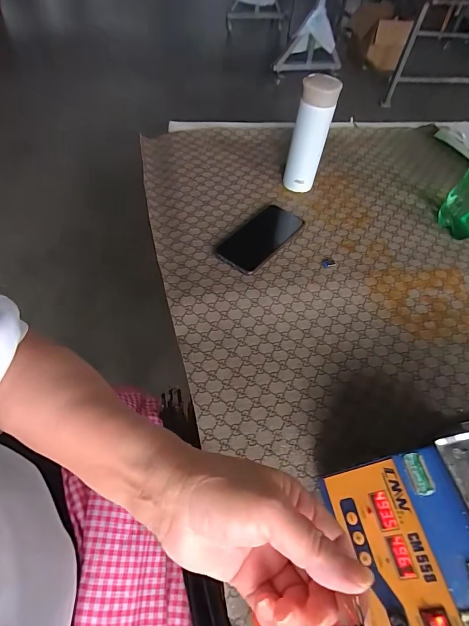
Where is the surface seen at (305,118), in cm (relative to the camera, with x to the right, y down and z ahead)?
(10.5, -28.9, 50.9)

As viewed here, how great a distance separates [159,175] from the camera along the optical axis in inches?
24.13

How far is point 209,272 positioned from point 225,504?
354 mm

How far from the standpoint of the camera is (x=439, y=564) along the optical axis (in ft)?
0.88

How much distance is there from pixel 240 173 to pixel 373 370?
16.06 inches

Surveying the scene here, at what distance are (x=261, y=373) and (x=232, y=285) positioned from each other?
0.13 meters

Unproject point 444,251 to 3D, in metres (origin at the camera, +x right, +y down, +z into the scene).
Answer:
(0.343, -0.101, 0.559)

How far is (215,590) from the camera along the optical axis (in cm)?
31.5

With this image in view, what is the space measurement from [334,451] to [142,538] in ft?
0.73

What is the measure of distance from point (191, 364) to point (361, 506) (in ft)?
0.76

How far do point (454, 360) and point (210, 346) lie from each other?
325mm

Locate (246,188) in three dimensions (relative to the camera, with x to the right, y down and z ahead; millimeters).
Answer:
(21, -218, 598)

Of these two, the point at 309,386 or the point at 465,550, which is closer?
the point at 465,550

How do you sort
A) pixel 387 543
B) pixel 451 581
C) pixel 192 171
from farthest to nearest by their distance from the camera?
pixel 192 171, pixel 387 543, pixel 451 581

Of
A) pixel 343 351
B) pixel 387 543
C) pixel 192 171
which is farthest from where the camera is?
pixel 192 171

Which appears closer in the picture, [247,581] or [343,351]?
[247,581]

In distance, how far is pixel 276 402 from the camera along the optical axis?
1.354 feet

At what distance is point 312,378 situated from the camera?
431 mm

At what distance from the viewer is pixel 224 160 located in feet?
2.07

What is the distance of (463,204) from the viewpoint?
0.55 metres

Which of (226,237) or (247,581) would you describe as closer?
(247,581)

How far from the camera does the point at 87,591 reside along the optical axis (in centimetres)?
31.1

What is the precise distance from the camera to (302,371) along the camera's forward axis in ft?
1.43
